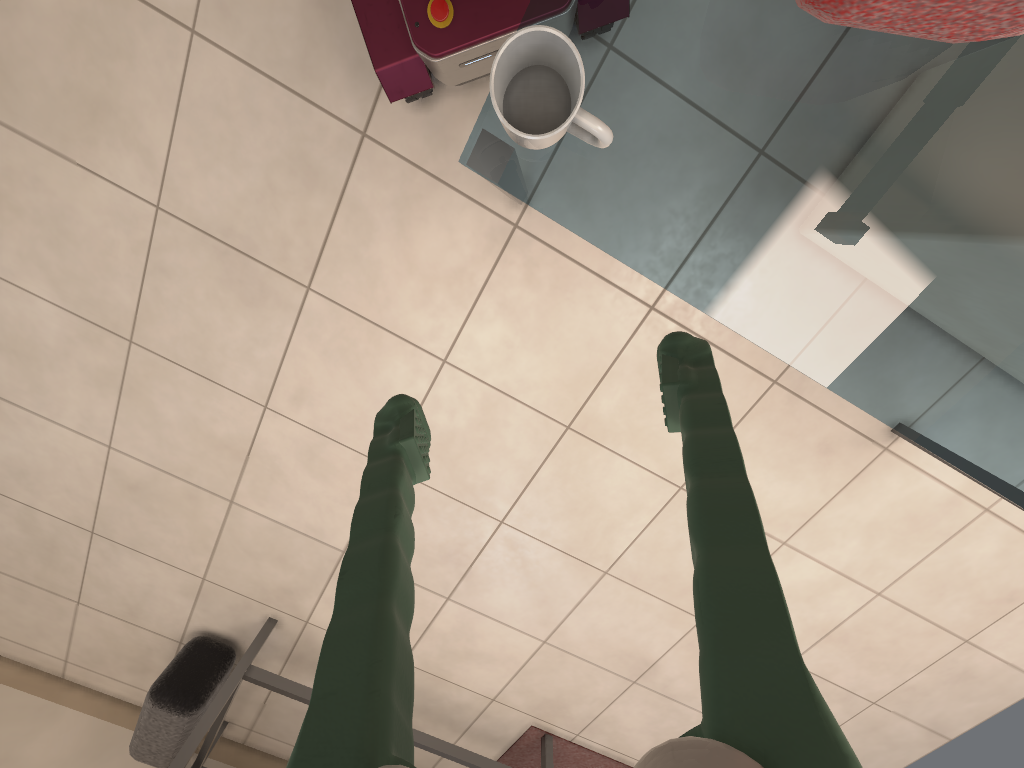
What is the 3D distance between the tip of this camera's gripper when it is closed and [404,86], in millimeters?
980

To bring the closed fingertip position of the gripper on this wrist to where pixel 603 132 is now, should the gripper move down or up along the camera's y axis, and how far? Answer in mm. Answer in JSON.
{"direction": "up", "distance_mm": 198}

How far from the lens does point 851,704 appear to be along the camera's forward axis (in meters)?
1.760

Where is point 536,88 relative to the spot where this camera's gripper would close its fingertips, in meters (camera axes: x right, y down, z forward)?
(0.011, -0.259, 0.185)

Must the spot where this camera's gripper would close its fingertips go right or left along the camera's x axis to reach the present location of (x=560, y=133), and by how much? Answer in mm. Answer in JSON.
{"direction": "right", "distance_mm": 28}

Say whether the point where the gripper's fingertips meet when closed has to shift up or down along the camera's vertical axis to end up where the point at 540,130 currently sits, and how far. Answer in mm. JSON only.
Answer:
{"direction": "up", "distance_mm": 229}

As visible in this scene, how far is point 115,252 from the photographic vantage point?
1.213m

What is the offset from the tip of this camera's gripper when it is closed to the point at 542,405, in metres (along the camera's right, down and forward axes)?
(0.087, 0.066, 1.148)

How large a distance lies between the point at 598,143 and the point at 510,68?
92 millimetres

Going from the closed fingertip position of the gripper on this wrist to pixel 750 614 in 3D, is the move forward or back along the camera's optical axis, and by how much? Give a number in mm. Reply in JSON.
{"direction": "back", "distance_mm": 115}

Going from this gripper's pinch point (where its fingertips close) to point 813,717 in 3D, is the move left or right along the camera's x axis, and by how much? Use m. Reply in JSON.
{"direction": "right", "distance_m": 0.023}

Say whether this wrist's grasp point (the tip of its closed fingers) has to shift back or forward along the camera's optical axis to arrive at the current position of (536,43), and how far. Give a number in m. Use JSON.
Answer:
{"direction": "forward", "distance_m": 0.139}

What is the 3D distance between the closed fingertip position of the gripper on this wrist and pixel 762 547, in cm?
11.2

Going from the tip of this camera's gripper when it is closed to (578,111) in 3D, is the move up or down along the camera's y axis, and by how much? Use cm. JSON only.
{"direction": "up", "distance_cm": 21.0}

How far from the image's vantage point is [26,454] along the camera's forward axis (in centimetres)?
150.5

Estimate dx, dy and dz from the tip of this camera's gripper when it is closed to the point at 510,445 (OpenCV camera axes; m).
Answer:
(-0.016, 0.203, 1.208)

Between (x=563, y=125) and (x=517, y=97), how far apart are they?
0.269 feet

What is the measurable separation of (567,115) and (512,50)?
0.075m

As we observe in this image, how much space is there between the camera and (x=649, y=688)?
1.792 m

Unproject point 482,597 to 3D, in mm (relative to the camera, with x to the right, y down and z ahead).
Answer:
(-117, 849, 1646)
